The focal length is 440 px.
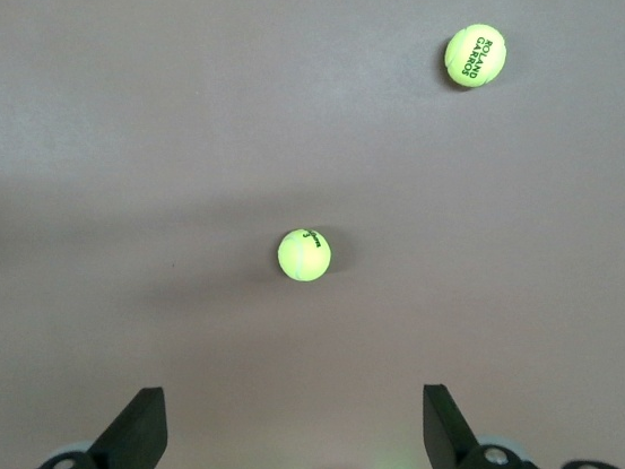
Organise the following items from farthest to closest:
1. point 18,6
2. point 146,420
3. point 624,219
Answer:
point 624,219 > point 18,6 > point 146,420

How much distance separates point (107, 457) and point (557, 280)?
637 mm

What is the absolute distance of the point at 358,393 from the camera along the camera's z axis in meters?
0.661

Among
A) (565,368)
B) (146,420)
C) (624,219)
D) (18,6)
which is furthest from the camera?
(565,368)

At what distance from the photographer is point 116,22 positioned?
0.545 metres

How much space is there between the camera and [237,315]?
25.03 inches

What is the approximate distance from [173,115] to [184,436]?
486 mm

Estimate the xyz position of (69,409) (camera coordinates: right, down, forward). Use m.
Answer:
(-0.376, 0.271, 0.681)

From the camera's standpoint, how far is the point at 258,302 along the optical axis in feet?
2.067

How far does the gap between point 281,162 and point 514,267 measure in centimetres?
35.6

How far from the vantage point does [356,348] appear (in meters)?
0.643

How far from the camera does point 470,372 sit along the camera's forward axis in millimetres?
648

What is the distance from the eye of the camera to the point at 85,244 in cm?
61.5

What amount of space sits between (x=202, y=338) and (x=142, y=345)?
0.297 feet

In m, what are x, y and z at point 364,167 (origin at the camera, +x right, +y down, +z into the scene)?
(0.069, -0.089, 0.580)

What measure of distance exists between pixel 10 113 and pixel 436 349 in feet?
2.188

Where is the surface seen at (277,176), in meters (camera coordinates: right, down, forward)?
(-0.046, -0.077, 0.586)

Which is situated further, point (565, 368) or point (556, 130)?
point (565, 368)

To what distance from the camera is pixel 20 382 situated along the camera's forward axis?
2.201 ft

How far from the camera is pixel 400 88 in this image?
1.818 feet

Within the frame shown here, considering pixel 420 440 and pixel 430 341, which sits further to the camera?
pixel 420 440

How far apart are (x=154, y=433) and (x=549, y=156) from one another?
586mm

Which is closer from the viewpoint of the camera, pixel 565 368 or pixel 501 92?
pixel 501 92
